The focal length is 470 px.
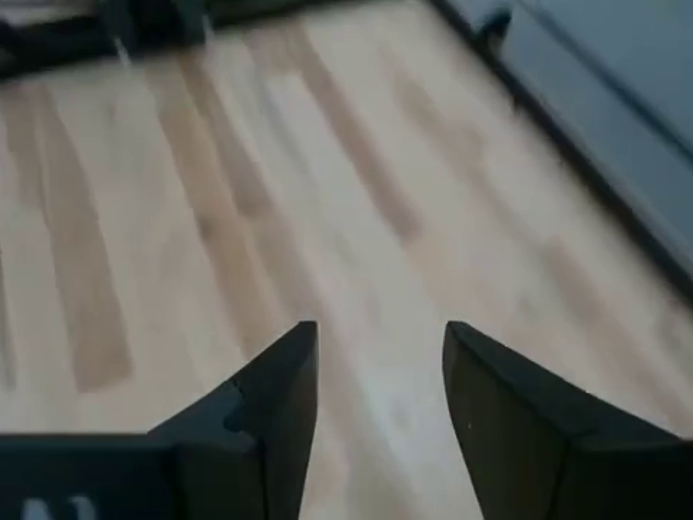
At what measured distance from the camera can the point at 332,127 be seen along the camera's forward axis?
0.558m

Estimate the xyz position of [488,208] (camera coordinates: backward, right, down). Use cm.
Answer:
(-50.7, 15.3, -5.5)

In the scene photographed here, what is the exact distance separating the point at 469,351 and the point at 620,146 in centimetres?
59.1

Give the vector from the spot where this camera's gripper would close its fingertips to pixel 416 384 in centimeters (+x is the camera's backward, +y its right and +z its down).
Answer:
(-28.8, 5.2, 8.7)

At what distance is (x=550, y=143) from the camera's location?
0.567 metres

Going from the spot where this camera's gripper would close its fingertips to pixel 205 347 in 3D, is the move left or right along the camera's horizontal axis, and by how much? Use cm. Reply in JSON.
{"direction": "left", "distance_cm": 13.0}

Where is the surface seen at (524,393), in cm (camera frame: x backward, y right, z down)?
(-7.1, 2.7, 2.0)

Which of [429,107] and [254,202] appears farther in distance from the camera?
[429,107]

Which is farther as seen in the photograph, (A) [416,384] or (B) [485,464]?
(A) [416,384]

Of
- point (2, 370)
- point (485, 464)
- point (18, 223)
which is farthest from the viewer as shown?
point (18, 223)

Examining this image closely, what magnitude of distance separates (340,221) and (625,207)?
12.11 inches

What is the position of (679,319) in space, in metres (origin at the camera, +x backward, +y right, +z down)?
(-0.446, 0.314, 0.057)

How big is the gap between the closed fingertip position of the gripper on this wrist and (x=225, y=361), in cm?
31.4

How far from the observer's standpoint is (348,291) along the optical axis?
44.2 centimetres

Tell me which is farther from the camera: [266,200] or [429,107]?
[429,107]

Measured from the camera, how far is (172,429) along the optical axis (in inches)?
2.34

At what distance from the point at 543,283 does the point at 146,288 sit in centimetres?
37.9

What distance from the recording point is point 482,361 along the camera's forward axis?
3.24 inches

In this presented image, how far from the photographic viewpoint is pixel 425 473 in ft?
1.181

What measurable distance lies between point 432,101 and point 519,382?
1.877 ft

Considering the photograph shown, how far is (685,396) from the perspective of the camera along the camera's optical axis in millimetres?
405

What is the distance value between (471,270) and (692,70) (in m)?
0.341

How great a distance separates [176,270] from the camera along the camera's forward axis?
439 millimetres

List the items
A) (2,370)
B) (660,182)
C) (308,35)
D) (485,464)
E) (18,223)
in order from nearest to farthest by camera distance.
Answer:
(485,464), (2,370), (18,223), (660,182), (308,35)

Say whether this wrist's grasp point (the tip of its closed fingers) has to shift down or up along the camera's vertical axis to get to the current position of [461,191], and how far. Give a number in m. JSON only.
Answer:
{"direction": "up", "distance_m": 0.095}

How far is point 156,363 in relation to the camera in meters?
0.390

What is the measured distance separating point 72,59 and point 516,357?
0.687 metres
